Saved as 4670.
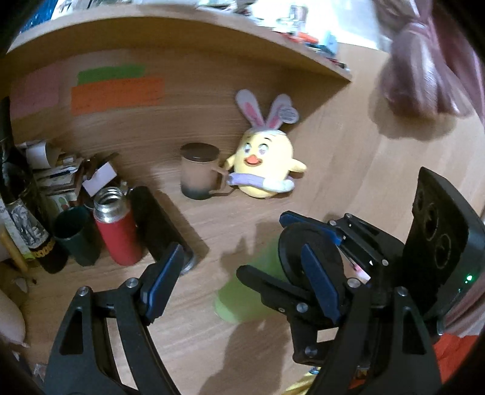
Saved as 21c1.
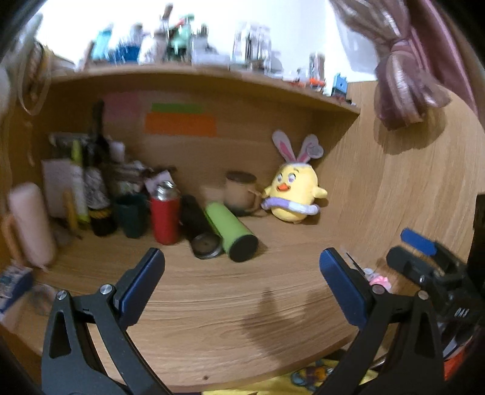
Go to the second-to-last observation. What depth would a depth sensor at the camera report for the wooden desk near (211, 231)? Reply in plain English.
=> Its depth is about 14.6 in.
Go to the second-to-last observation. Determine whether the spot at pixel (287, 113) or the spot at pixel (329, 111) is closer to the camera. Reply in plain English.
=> The spot at pixel (329, 111) is nearer the lens.
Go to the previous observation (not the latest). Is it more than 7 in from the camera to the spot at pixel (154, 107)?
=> yes
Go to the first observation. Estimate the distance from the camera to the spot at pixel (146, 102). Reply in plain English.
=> Looks like 12.4 in.
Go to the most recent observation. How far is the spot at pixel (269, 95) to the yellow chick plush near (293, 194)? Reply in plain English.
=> About 10.6 in apart.
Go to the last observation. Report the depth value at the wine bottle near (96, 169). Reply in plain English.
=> About 11.1 in.
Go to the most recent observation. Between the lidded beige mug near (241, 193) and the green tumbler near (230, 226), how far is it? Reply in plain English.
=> approx 6.0 in
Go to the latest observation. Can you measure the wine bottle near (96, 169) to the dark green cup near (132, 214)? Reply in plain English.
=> roughly 4.7 in
